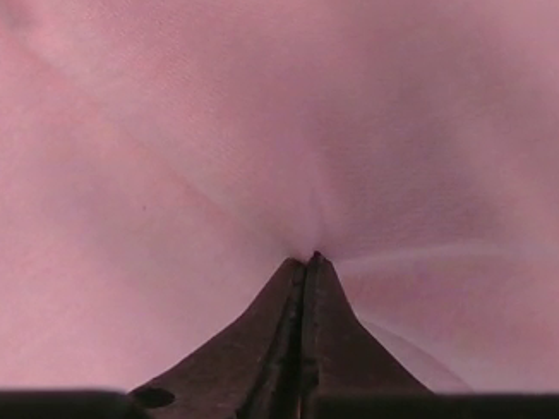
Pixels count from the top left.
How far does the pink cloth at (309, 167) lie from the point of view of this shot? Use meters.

0.138m

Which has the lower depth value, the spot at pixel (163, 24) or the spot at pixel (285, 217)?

The spot at pixel (163, 24)

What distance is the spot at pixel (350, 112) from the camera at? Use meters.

0.133m

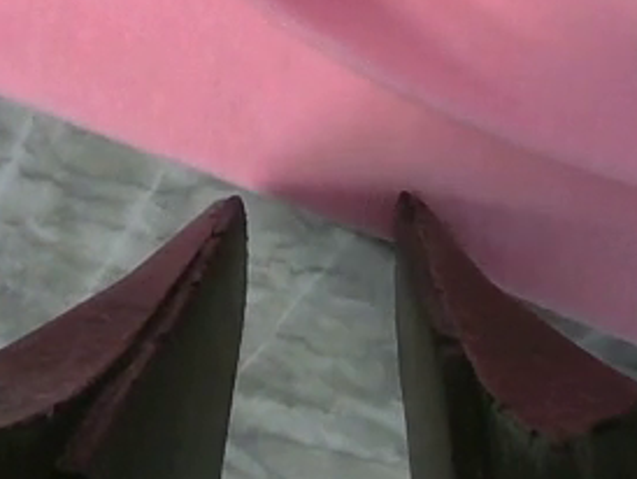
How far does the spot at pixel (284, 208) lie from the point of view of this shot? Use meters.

0.163m

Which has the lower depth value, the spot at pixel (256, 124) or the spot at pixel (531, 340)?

The spot at pixel (531, 340)

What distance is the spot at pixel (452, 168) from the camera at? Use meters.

0.138m

